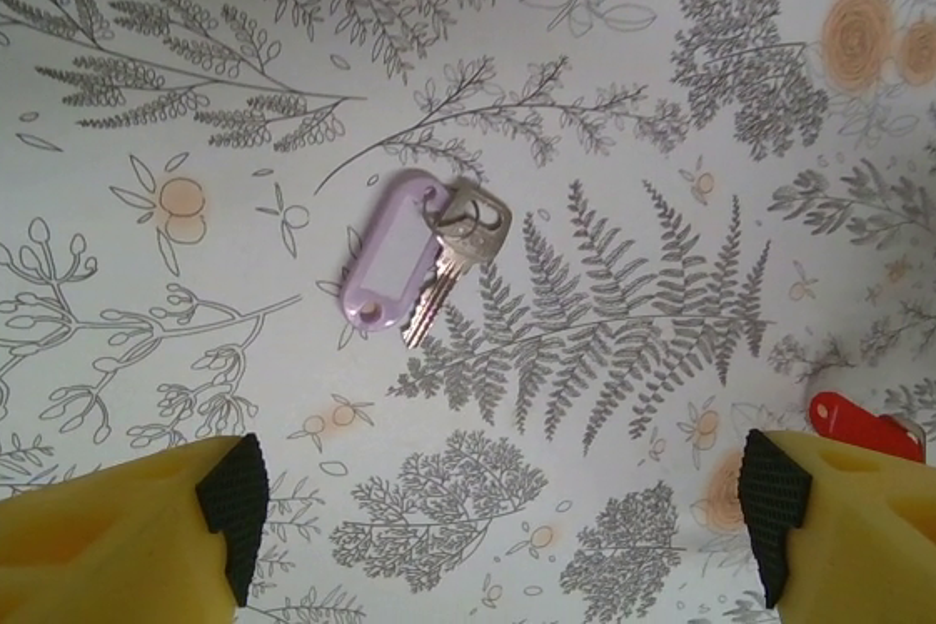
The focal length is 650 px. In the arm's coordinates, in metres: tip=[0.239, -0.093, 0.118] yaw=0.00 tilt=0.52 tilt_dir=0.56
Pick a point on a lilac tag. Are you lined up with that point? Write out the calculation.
Lilac tag: pixel (389, 279)
Spot straight below the gripper: (343, 288)
Gap right in the image ≈ 0.015 m
Gap up in the image ≈ 0.000 m
Image right, in the arm's axes = (cos(yaw), sin(yaw)) = (cos(0.00), sin(0.00)) = (1.000, 0.000)
Image up, in the arm's axes = (-sin(yaw), cos(yaw)) = (0.000, 1.000)
Move = gap right × image right + gap up × image up = 0.015 × (1.000, 0.000) + 0.000 × (0.000, 1.000) = (0.015, 0.000) m
Target = tip + move = (0.239, -0.093) + (0.015, 0.000) = (0.254, -0.093) m
Length of the move = √(0.015² + 0.000²) = 0.015 m
Lined up (within 0.02 m)? 0.015 < 0.02, so yes
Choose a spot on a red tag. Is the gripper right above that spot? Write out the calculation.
Red tag: pixel (861, 426)
Spot straight below the gripper: (343, 288)
Gap right in the image ≈ 0.217 m
Gap up in the image ≈ -0.090 m
Image right, in the arm's axes = (cos(yaw), sin(yaw)) = (cos(0.00), sin(0.00)) = (1.000, 0.000)
Image up, in the arm's axes = (-sin(yaw), cos(yaw)) = (0.000, 1.000)
Move = gap right × image right + gap up × image up = 0.217 × (1.000, 0.000) + (-0.090) × (0.000, 1.000) = (0.217, -0.090) m
Target = tip + move = (0.239, -0.093) + (0.217, -0.090) = (0.456, -0.183) m
Length of the move = √(0.217² + (-0.090)²) = 0.235 m
Lined up (within 0.02 m)? 0.235 ≥ 0.02, so no
